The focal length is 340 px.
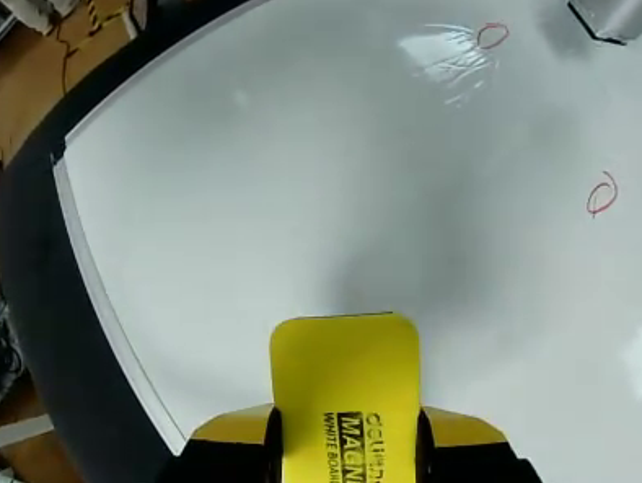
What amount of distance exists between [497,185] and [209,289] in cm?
19.9

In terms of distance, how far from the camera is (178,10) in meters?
0.270

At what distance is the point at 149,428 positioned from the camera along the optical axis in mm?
199

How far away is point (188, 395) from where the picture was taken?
7.86 inches

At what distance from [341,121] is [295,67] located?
61 millimetres

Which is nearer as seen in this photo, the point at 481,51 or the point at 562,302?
the point at 562,302

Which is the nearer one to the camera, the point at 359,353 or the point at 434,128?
the point at 359,353

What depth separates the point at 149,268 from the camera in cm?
21.8

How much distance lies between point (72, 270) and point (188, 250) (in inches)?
4.63

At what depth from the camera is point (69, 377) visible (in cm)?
21.2

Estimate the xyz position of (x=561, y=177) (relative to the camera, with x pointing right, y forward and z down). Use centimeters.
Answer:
(16.9, 19.8, -4.9)

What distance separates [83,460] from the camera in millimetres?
199

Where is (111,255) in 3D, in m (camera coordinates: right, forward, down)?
(-0.158, 0.224, 0.008)

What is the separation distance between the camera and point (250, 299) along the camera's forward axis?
0.206 meters

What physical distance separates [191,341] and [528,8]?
1.323 feet

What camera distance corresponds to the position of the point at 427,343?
19.0 cm

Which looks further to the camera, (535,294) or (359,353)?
(535,294)
